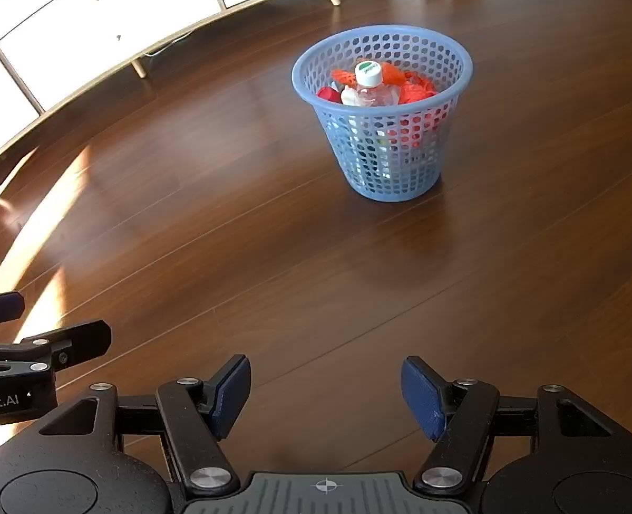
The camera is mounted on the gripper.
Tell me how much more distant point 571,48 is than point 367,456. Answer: About 0.332 meters.
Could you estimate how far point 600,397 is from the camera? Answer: About 0.375 meters.
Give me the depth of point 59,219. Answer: About 0.773 meters.
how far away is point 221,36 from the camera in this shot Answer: About 1.078 meters.
